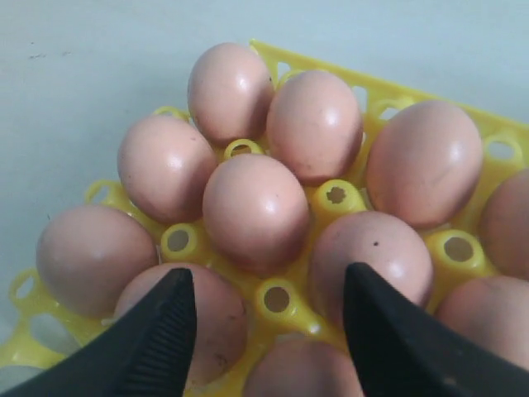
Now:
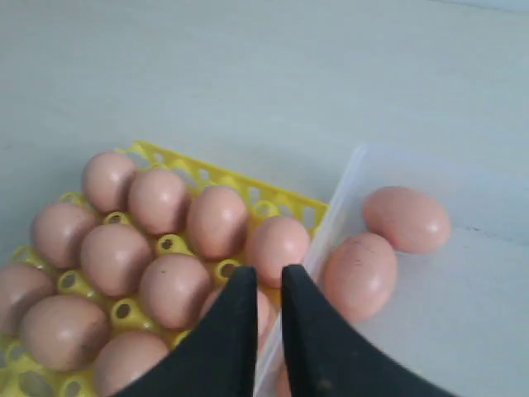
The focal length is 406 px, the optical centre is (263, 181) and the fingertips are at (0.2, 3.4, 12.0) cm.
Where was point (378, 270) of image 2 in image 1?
out of view
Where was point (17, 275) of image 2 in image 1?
[99, 219]
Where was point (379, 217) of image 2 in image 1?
out of view
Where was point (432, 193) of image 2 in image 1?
out of view
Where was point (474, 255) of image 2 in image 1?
out of view
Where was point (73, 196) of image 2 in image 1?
[174, 112]
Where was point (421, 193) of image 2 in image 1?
out of view
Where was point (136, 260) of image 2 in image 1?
[294, 218]
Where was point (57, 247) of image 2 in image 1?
[163, 184]
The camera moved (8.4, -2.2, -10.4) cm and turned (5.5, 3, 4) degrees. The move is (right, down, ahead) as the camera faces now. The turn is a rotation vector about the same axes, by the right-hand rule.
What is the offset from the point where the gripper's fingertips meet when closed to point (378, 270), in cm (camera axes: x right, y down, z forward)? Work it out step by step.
Match in image 1: out of view, so can't triangulate
Estimated depth ~ 24.4 cm
Right of the camera = (x - centre x) * depth / focal length = (378 - 263) * 24.4 / 406 = 6.9 cm
Down from the camera = (y - centre y) * depth / focal length = (270 - 181) * 24.4 / 406 = 5.3 cm
Offset = (right, down, depth) - fingertips = (6.9, 5.3, 24.4) - (0.2, 3.4, 12.0) = (6.7, 1.9, 12.4) cm
Would closing now pinch that exact spot? no
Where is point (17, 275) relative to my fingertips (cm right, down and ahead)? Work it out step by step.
Match in image 1: (99, 219)
Lens distortion: small
Corrected for the turn = (99, 219) rotated by (-5.5, -3, -4) degrees = (76, 273)
Parallax in x = 76 - 17 = 59 px
Pixels from centre = 76 - 263 = -187 px
Depth = (focal length * move right - pixels from centre * move ahead) / parallax = (406 * 8.4 - (-187) * (-10.4)) / 59 = (3410.4 - 1944.8) / 59 = 1465.6 / 59 = 24.8 cm
Right of the camera ~ -14.8 cm
Down from the camera ~ 5.6 cm
Offset = (right, down, depth) - fingertips = (-14.8, 5.6, 24.8) - (0.2, 3.4, 12.0) = (-15.0, 2.2, 12.8) cm
Would closing now pinch that exact spot? no
